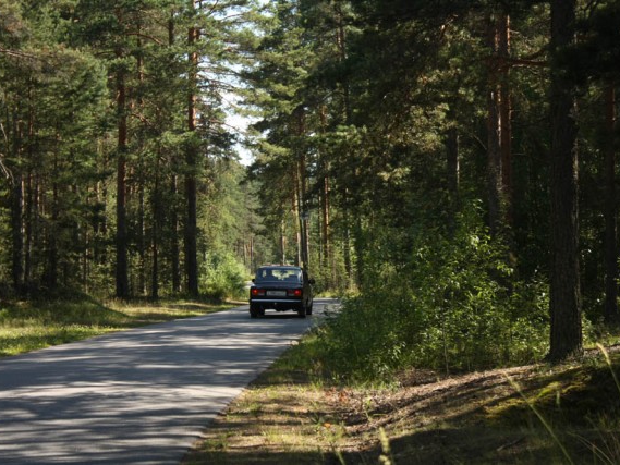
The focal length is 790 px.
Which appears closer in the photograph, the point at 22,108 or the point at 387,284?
the point at 387,284

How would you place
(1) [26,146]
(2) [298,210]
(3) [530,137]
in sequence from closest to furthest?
(3) [530,137] < (1) [26,146] < (2) [298,210]

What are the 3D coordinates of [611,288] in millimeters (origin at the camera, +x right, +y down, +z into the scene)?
(8814, 1623, 22847)

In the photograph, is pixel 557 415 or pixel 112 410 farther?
pixel 112 410

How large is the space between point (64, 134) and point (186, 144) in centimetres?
619

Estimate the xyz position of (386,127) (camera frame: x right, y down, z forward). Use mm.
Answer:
(1461, -2003, 15025)

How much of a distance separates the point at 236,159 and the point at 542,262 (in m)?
20.8

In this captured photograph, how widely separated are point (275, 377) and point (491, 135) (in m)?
9.96

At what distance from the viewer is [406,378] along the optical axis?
12.1 m

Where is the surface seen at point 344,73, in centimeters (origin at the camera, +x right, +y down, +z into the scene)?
(78, -353, 1745)

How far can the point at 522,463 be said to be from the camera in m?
5.56

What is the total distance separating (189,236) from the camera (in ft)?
137

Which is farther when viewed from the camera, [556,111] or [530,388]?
[556,111]

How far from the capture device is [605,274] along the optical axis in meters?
25.9

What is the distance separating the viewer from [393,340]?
1224 centimetres

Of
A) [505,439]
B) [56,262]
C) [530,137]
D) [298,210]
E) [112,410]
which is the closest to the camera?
[505,439]

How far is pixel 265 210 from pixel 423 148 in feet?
145

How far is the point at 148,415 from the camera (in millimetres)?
9122

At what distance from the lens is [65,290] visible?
3170cm

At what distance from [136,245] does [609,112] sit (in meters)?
33.2

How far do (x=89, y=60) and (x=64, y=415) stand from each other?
20.1 m

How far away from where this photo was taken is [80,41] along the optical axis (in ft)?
109

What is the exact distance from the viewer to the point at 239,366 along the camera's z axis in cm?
1400
